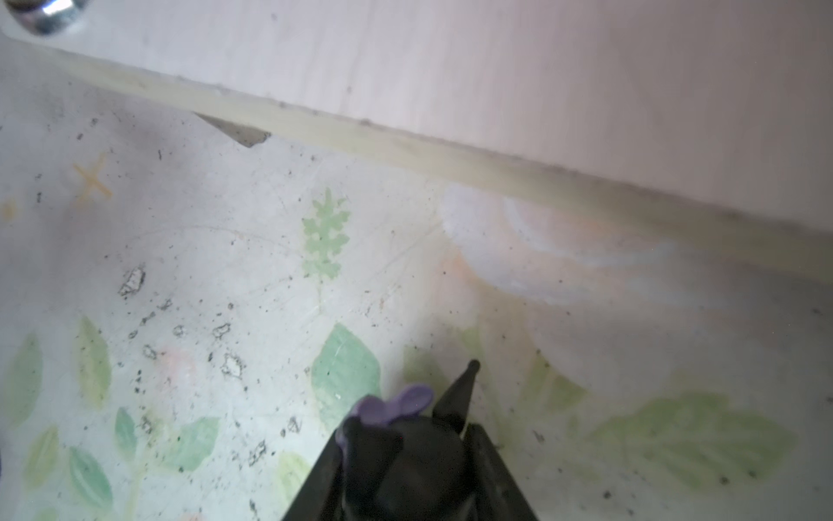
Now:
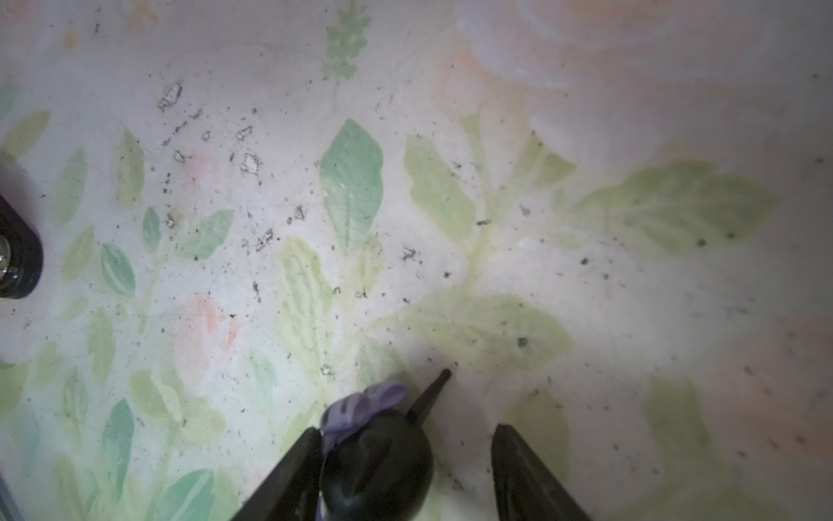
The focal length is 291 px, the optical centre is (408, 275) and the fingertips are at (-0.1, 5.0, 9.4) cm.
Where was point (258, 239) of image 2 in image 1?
[250, 451]
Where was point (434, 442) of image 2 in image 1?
out of view
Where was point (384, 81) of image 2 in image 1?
[372, 283]
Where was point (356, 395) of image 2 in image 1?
out of view
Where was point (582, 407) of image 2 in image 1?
out of view
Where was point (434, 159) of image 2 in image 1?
[436, 375]
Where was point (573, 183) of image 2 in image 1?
[586, 409]
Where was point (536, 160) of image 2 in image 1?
[544, 382]
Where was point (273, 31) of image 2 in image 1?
[243, 218]
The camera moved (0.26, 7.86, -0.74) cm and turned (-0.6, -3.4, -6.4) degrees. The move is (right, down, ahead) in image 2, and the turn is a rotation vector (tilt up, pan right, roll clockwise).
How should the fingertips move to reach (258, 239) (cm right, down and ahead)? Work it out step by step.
Match in image 1: (250, 451)
Lens distortion: small
With the camera's turn undone = (250, 451) rotated by (0.6, 3.4, 6.4) degrees = (255, 424)
Disparity in y = 424 - 239 = 185 px
Pixels from centre = 424 - 275 = 149 px
Depth = (focal length * move down - pixels from centre * move ahead) / disparity = (291 * 7.86 - 149 * (-0.74)) / 185 = (2287.26 - (-110.26)) / 185 = 2397.52 / 185 = 13.0 cm
Right of the camera = (x - centre x) * depth / focal length = (258 - 408) * 13.0 / 291 = -6.7 cm
Down from the camera = (y - centre y) * depth / focal length = (239 - 275) * 13.0 / 291 = -1.6 cm
Offset = (right, down, depth) - fingertips = (-6.7, -1.6, 13.0) - (-0.1, 5.0, 9.4) = (-6.6, -6.6, 3.6) cm
Between the fingers? no
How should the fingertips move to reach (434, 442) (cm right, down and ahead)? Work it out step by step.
Match in image 1: out of view, so can't triangulate
Depth: about 11.1 cm
Right of the camera: about 1.0 cm
Down from the camera: about 5.9 cm
Offset = (right, down, depth) - fingertips = (1.0, 5.9, 11.1) - (-0.1, 5.0, 9.4) = (1.1, 0.9, 1.7) cm
Between the fingers? maybe
